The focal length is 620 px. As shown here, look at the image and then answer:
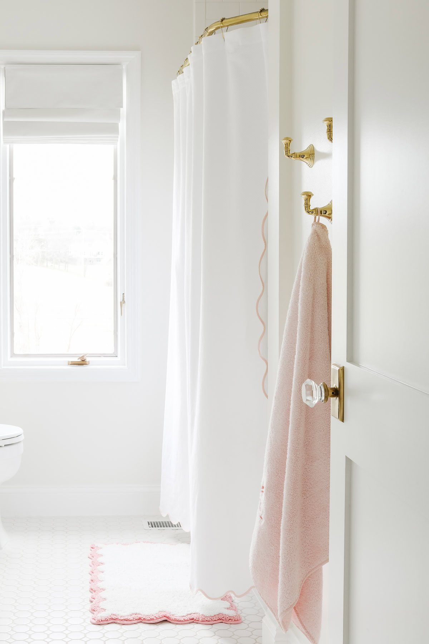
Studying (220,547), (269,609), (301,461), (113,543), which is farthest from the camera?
(113,543)

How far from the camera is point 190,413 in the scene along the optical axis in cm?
229

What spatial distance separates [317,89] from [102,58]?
6.51 feet

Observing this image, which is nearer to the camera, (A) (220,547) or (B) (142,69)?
(A) (220,547)

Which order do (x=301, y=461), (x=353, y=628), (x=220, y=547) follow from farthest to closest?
1. (x=220, y=547)
2. (x=301, y=461)
3. (x=353, y=628)

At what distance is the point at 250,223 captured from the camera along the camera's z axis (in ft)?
6.83

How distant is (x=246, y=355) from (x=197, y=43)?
1127mm

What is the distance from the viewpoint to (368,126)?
960mm

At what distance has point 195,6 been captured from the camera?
9.75 ft

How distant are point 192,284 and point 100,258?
45.4 inches

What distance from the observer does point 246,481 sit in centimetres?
209

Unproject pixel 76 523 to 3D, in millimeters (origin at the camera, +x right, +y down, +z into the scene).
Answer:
(-688, 1004, 3111)

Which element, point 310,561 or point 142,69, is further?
point 142,69

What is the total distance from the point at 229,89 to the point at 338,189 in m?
1.15

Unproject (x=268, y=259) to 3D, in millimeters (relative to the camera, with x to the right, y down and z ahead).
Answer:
(169, -193, 1943)

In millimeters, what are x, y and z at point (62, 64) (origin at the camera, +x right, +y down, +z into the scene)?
(-772, -1306, 3170)

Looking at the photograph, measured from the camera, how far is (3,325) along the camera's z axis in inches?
128

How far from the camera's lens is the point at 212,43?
2.08m

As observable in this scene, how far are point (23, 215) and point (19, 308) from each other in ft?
1.62

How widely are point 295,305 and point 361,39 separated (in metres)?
0.59

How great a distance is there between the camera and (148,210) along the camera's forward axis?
10.6ft

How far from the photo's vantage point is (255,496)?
2.11m

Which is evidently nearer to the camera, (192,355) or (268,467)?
(268,467)
